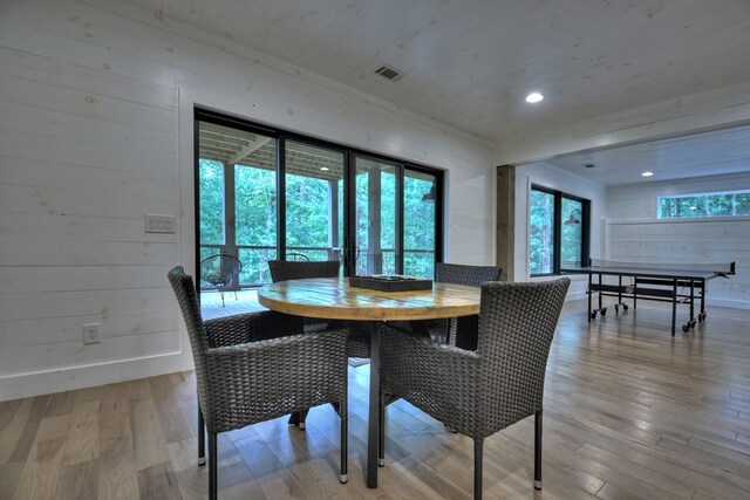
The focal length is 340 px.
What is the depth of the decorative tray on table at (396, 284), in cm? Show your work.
Edge pixels: (349, 283), (432, 283)
Actual span ≈ 40.0 cm
Span in pixels = 432 - 349 = 83 px
Distance = focal length × actual span / span in pixels = 340 × 40.0 / 83 = 163.9 cm
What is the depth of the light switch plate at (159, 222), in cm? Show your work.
Edge pixels: (144, 223), (175, 224)
Actual span ≈ 21.8 cm
Span in pixels = √((175 - 144)² + (224 - 223)²) = 31 px
Distance = focal length × actual span / span in pixels = 340 × 21.8 / 31 = 239.1 cm
